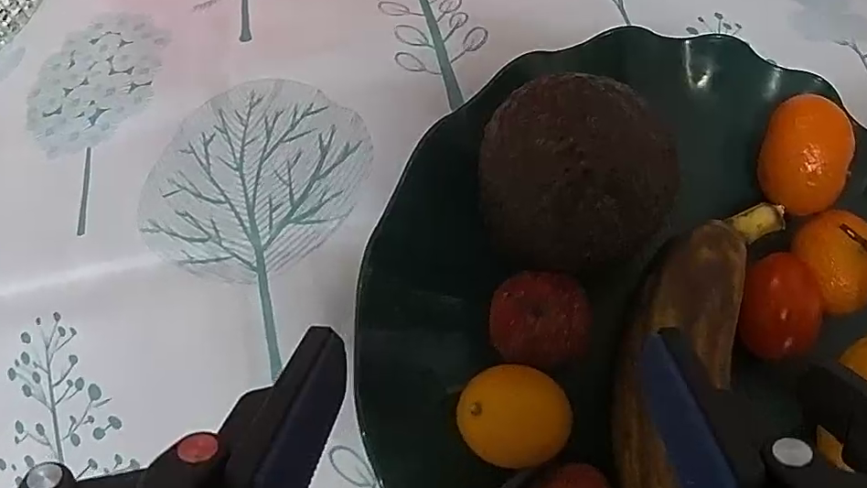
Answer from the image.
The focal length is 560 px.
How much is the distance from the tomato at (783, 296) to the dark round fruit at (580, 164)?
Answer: Roughly 8.3 cm.
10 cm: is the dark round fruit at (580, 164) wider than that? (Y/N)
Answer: N.
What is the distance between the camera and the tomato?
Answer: Roughly 16.5 cm.
